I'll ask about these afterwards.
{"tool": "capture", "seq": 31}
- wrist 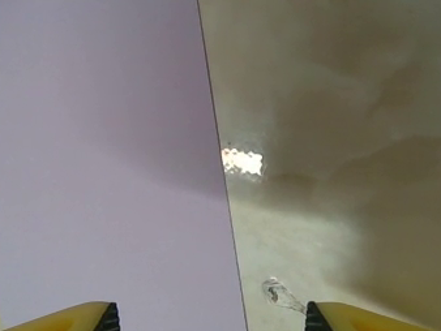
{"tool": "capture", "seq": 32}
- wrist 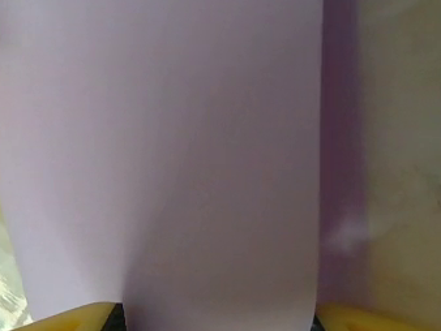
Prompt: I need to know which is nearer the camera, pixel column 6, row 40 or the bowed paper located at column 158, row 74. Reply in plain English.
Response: Comparing how far pixel column 6, row 40 and the bowed paper located at column 158, row 74 are from the camera, the nearer is the bowed paper located at column 158, row 74.

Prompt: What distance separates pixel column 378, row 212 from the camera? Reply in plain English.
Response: The distance between the camera and pixel column 378, row 212 comes out to 3.1 in.

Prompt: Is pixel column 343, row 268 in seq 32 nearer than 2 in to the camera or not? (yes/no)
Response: No

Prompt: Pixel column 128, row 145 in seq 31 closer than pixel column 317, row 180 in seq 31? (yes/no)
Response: No

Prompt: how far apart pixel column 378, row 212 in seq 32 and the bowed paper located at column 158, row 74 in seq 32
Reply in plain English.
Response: The direct distance between pixel column 378, row 212 in seq 32 and the bowed paper located at column 158, row 74 in seq 32 works out to 1.6 in.

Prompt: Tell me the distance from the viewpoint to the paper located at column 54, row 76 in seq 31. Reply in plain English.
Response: Seen from the camera, the paper located at column 54, row 76 in seq 31 lies at a depth of 4.8 in.

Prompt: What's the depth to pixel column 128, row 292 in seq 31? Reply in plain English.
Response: From the lens, pixel column 128, row 292 in seq 31 is about 5.6 in away.

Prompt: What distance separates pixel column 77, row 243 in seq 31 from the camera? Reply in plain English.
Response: Judging by eye, pixel column 77, row 243 in seq 31 is 5.7 in from the camera.

